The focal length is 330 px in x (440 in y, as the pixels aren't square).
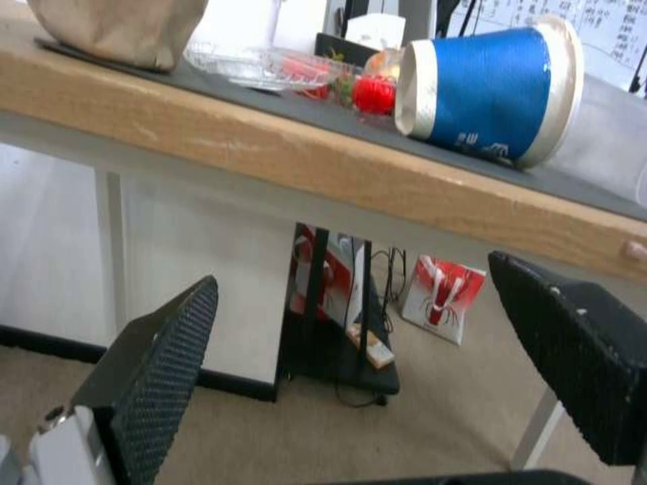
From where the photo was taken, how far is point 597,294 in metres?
0.08

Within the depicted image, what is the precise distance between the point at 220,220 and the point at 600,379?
857 millimetres

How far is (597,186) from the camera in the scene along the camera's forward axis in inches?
11.46

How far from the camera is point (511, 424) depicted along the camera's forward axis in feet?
4.00

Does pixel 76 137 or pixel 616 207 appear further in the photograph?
pixel 616 207

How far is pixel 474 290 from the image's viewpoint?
1.46m

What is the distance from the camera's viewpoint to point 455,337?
1.55 meters

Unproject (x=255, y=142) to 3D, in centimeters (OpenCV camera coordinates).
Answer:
(-3.4, -3.9, 16.0)

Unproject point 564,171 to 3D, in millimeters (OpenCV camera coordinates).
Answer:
(236, -57, 322)

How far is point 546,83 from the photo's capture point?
0.744ft

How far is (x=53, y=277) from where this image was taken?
0.90 m

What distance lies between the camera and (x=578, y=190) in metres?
0.24

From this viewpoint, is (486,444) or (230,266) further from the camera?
(486,444)

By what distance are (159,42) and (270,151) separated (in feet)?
0.31

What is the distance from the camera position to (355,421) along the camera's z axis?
105.7 centimetres

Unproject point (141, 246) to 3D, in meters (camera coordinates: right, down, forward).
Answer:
(-0.491, -0.004, 0.872)

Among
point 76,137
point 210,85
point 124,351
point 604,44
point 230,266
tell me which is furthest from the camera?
point 604,44

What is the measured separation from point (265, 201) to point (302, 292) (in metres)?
1.08

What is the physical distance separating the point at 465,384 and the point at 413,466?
478 mm

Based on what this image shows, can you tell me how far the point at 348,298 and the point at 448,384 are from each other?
0.53 m

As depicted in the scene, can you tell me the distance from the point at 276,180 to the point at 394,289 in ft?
5.60

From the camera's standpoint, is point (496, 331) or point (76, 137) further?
point (496, 331)

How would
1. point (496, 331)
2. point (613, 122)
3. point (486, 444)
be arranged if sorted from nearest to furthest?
point (613, 122)
point (486, 444)
point (496, 331)
